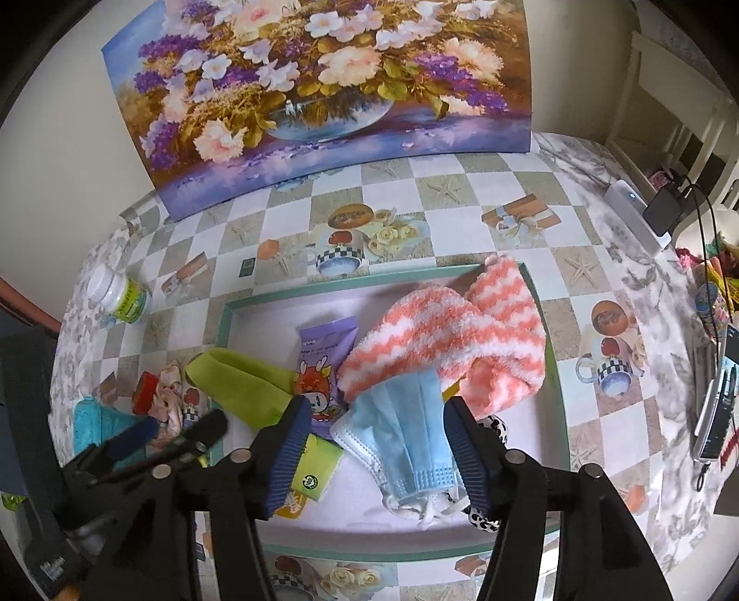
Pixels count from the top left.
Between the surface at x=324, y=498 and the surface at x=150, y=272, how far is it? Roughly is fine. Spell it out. Four hundred thirty millimetres.
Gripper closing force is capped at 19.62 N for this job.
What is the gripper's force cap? The gripper's closing force is capped at 19.62 N.
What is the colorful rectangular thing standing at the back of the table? It is a painting of flowers in a bowl.
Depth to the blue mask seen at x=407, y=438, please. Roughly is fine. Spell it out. One hundred fifty-one millimetres.
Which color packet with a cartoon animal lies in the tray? Purple
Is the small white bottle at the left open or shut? Shut
